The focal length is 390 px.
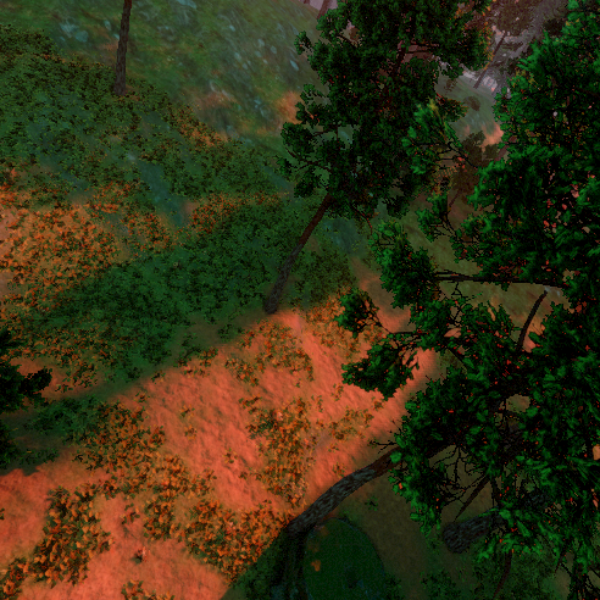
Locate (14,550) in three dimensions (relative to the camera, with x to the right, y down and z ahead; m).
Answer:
(-10.59, 9.33, 15.77)

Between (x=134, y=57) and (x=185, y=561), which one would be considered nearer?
(x=185, y=561)

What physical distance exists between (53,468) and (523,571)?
2587 centimetres

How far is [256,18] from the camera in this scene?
145ft

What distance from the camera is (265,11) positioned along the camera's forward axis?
46.0 m

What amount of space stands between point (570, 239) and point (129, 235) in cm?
2618

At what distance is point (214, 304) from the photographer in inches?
1067

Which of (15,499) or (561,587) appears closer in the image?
(15,499)

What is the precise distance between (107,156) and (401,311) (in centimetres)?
2587

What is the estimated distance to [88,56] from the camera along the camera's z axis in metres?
31.6

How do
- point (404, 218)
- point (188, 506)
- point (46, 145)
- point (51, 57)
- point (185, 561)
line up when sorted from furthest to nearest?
point (404, 218) > point (51, 57) > point (46, 145) > point (188, 506) > point (185, 561)

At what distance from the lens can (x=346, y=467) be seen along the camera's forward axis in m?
23.4

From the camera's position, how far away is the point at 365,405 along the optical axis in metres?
26.5

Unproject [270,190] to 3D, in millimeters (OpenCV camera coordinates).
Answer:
(-2510, -9766, 34708)

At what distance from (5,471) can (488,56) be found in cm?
2604

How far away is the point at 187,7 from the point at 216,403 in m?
39.3

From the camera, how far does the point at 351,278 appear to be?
110ft

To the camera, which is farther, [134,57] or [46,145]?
[134,57]

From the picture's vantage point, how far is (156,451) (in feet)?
66.8

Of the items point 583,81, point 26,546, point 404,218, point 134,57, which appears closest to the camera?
point 583,81

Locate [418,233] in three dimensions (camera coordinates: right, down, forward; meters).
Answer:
(13.01, -7.25, 41.16)

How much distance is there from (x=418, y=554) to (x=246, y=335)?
16.0m

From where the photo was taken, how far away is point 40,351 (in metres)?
21.3
